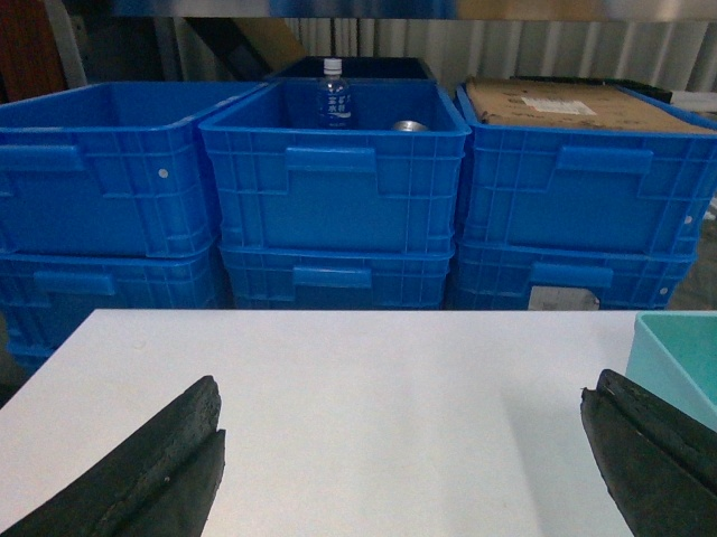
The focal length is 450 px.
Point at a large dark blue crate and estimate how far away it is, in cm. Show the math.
Location: (566, 189)
Opposite edges: (572, 250), (588, 130)
Size in the image = √((588 − 572)² + (250 − 130)²) = 121 px
Real size ≈ 15.8 cm
Distance = focal length × real size ÷ size in the image = 450 × 15.8 ÷ 121 = 58.8 cm
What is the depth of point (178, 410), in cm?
8.5
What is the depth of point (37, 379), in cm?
46.6
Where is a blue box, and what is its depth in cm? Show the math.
Location: (370, 187)
Opposite edges: (214, 165), (458, 168)
Size in the image = √((458 − 214)² + (168 − 165)²) = 244 px
Real size ≈ 29.2 cm
Distance = focal length × real size ÷ size in the image = 450 × 29.2 ÷ 244 = 53.9 cm
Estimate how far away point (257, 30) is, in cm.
131.1
